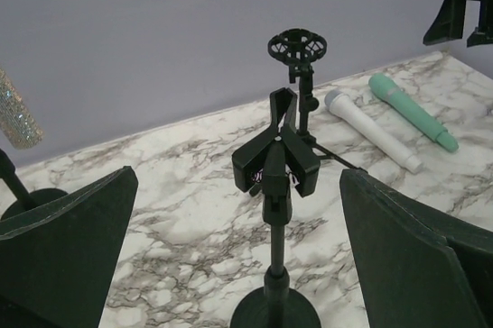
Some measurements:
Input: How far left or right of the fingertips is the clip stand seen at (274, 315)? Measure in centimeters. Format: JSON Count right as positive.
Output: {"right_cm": 2.6}
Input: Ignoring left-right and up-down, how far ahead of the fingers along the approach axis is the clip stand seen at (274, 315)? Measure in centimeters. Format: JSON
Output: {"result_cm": 1.1}
